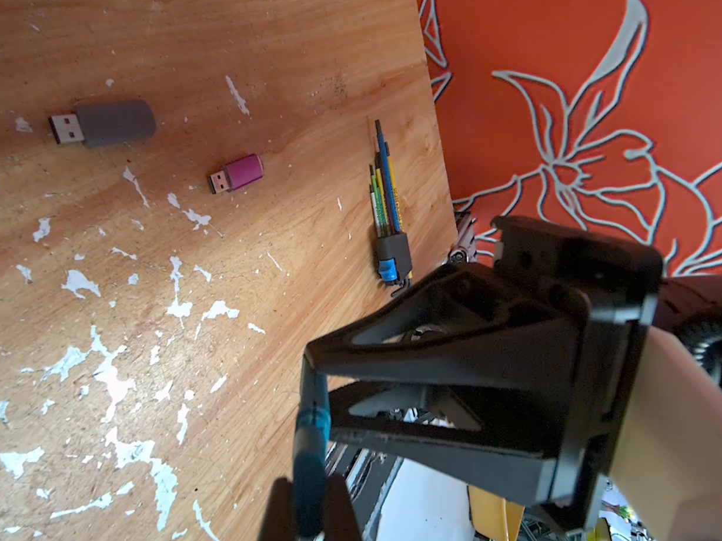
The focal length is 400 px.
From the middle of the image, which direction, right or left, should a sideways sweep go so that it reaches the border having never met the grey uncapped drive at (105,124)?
right
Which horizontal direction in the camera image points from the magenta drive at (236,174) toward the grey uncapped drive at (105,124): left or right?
left
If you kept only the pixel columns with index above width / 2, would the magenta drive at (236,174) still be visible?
no
